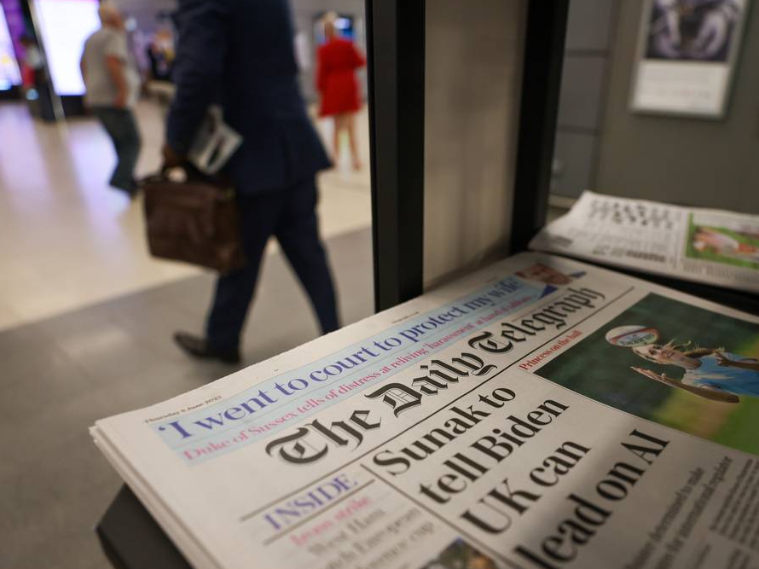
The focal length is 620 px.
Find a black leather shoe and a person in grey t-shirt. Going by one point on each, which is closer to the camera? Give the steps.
Black leather shoe: pixel (205, 350), depth ≈ 273.5 cm
Person in grey t-shirt: pixel (114, 91), depth ≈ 494.4 cm
Depths: 273.5 < 494.4
Closer to the camera: black leather shoe
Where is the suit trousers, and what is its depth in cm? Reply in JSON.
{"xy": [294, 247], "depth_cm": 264.3}
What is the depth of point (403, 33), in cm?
107.1
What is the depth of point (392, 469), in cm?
93.3
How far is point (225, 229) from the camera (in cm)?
232.2
